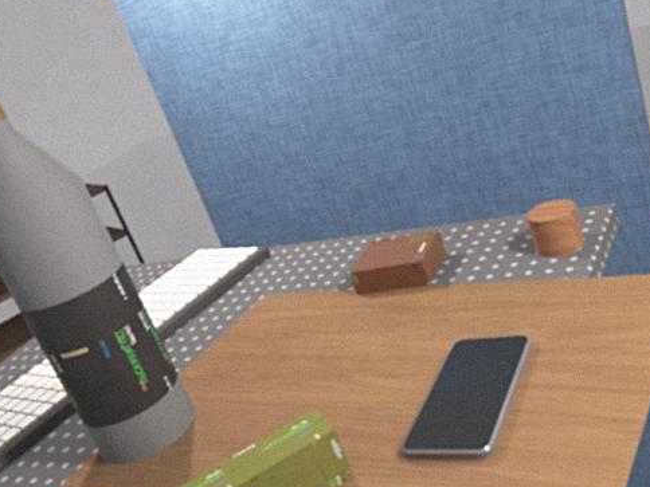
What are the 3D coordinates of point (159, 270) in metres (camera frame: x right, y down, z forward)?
(-0.232, 0.038, 1.141)

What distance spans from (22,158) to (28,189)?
0.084 feet

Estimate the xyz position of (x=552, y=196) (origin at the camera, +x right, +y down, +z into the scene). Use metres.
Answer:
(0.316, -0.065, 1.080)

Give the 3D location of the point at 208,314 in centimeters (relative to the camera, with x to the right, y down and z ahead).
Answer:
(-13.3, 8.2, 93.0)

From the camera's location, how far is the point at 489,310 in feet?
2.319

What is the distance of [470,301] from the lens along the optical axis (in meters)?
0.735

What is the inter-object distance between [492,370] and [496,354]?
2.2 centimetres

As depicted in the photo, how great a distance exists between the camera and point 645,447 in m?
1.208

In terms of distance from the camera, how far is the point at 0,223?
61.3 centimetres

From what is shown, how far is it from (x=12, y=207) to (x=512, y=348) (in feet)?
1.299

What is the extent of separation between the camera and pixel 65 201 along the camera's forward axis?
62.7cm

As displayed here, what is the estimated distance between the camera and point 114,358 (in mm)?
660

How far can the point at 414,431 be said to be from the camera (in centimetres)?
57.2

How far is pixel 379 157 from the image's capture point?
3.864 feet

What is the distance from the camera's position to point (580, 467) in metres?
0.489
